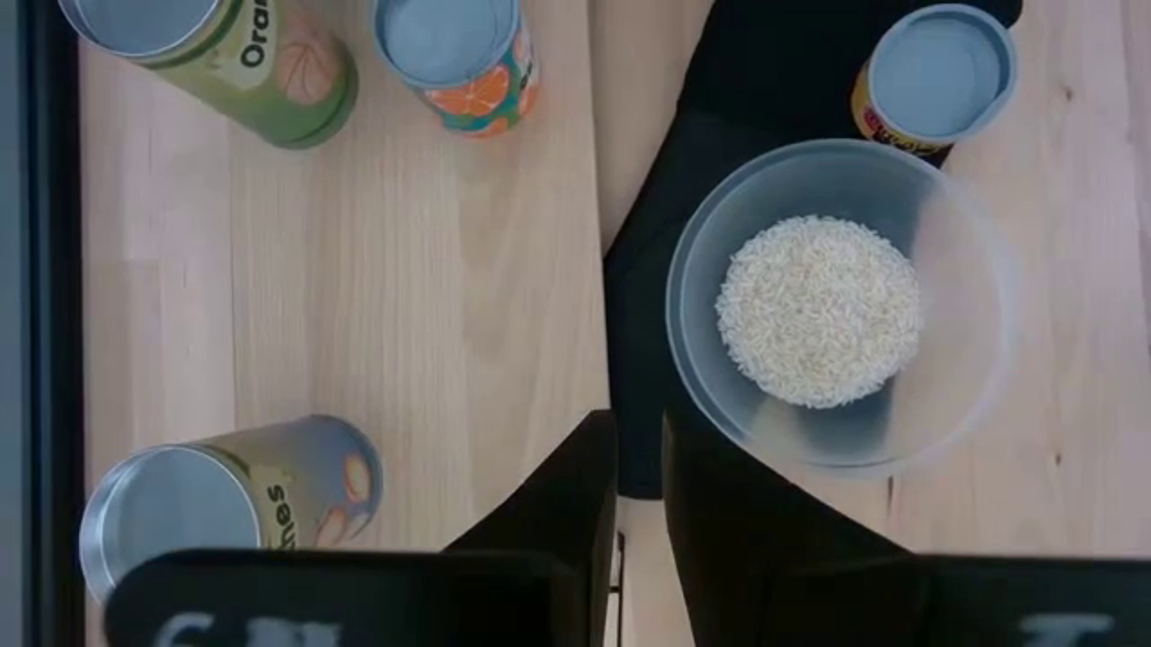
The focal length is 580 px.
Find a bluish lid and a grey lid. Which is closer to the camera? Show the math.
Bluish lid: pixel (441, 36), depth ≈ 24.5 cm
Grey lid: pixel (945, 69), depth ≈ 28.1 cm
Comparison: 24.5 < 28.1
Closer to the camera: bluish lid
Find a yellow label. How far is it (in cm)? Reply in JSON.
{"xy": [873, 126], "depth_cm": 29.5}
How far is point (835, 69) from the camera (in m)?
0.31
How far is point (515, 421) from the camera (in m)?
0.29
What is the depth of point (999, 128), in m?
0.32
